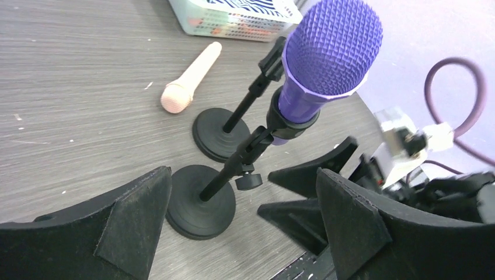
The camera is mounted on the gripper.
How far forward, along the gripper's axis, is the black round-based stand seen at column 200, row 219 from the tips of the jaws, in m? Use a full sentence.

Along the tool axis, the black round-based stand seen at column 200, row 219 sits beyond the tool tip by 0.060m.

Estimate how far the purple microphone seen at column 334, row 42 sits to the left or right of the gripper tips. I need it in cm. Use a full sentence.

The side-to-side move that centers the gripper on the purple microphone seen at column 334, row 42 is 4.5cm right.

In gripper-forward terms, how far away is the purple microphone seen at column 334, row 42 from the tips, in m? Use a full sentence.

Depth-wise, along the approach, the purple microphone seen at column 334, row 42 lies in front of the fingers by 0.035m.

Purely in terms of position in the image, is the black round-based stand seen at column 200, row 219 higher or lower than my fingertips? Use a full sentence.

The black round-based stand seen at column 200, row 219 is lower in the image.

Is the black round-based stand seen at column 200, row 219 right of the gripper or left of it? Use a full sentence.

Relative to the end effector, the black round-based stand seen at column 200, row 219 falls on the left.

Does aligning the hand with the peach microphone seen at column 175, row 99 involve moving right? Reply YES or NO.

NO

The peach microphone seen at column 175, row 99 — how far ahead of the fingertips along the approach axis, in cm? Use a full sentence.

The forward offset of the peach microphone seen at column 175, row 99 from the gripper's fingertips along the gripper's pointing direction is 23.6cm.

